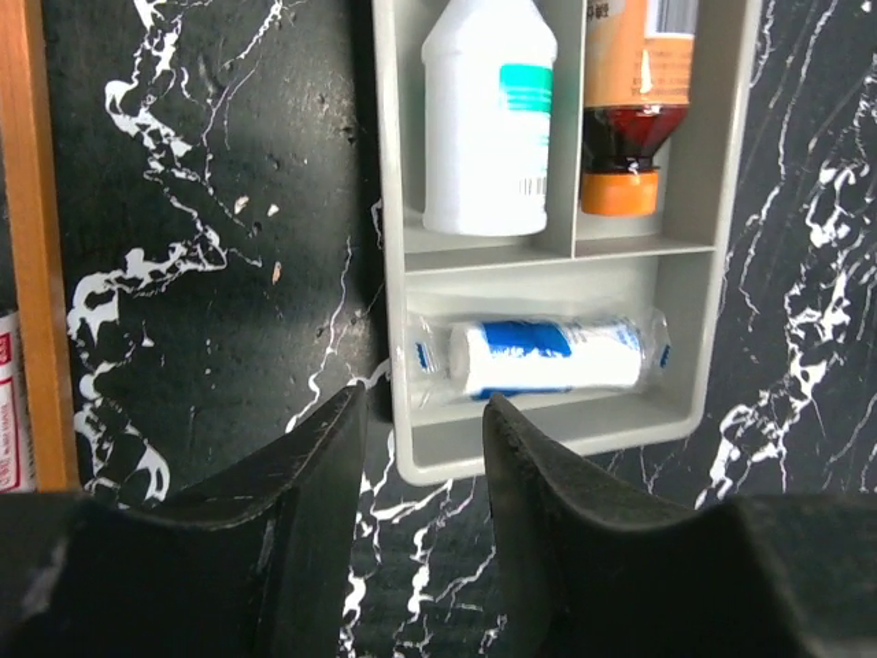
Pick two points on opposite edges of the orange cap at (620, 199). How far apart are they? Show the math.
Real span ≈ 1.6 cm
Opposite edges: (620, 173), (620, 215)
Apparent span = 215 − 173 = 42 px
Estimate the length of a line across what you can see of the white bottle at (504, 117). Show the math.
Real span ≈ 4.1 cm
Opposite edges: (426, 117), (548, 117)
Apparent span = 548 − 426 = 122 px
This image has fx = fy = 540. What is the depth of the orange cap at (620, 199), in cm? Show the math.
Depth = focal length × real span / apparent span = 540 × 1.6 / 42 = 20.6 cm
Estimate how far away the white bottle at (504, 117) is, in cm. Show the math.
Depth = focal length × real span / apparent span = 540 × 4.1 / 122 = 18.1 cm
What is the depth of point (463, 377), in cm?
22.2
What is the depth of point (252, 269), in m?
0.209
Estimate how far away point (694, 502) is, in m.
0.311
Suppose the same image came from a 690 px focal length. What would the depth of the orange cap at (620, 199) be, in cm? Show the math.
Depth = focal length × real span / apparent span = 690 × 1.6 / 42 = 26.3 cm
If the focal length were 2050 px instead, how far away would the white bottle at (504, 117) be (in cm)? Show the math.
Depth = focal length × real span / apparent span = 2050 × 4.1 / 122 = 68.9 cm
